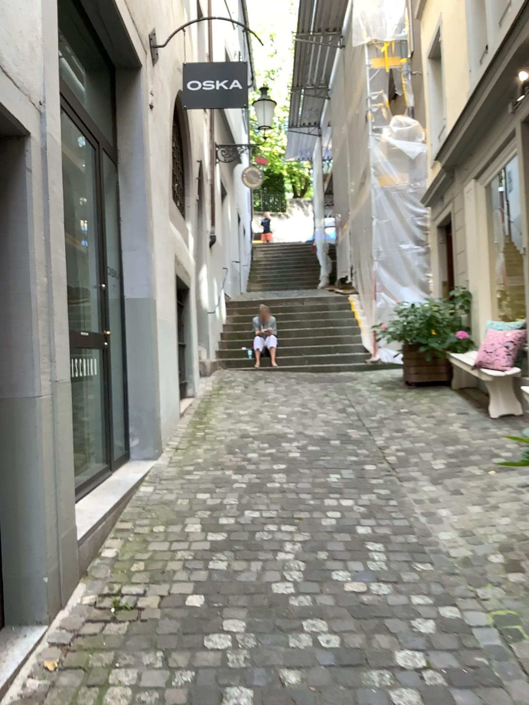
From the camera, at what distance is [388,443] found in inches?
193

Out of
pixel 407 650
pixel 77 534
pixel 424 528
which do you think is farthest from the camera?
pixel 424 528

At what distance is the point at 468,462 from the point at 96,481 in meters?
2.56

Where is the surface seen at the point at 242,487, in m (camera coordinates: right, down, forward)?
(-0.15, 0.91, 3.92)

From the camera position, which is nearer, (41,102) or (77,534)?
(41,102)

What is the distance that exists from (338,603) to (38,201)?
6.74 ft

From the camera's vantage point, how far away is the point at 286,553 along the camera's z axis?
9.58 ft

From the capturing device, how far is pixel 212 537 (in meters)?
3.12

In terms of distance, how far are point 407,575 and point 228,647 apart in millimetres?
957

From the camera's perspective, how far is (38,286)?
2369mm

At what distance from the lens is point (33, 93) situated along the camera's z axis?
234 centimetres

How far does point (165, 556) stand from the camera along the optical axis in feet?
9.53

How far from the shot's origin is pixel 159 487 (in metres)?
3.96

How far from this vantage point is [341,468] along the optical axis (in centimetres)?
430

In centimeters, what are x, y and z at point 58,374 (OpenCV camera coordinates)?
(-87, 10, 248)

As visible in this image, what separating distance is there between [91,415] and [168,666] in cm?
238

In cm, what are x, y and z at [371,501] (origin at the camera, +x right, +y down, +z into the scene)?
(65, 92, 362)

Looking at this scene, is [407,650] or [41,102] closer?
[407,650]

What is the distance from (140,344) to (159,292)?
1.56ft

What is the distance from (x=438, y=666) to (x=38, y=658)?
1.40m

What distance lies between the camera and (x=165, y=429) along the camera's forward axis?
4828 mm

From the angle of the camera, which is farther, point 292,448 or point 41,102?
point 292,448

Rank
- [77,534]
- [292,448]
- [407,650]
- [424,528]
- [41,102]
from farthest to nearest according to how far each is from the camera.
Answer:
[292,448], [424,528], [77,534], [41,102], [407,650]
